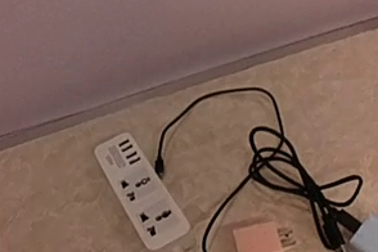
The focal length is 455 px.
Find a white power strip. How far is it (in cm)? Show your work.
Pixel: (144, 208)
Edges: (121, 203), (160, 180)
Apparent span = sqrt((160 - 121)^2 + (203 - 180)^2) = 45 px
Physical span ≈ 4.8 cm
Distance from the camera = focal length * physical span / apparent span = 455 * 4.8 / 45 = 48.5 cm
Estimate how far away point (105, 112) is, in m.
0.607
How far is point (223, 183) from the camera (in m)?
0.500
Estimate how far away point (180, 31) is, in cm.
59.6
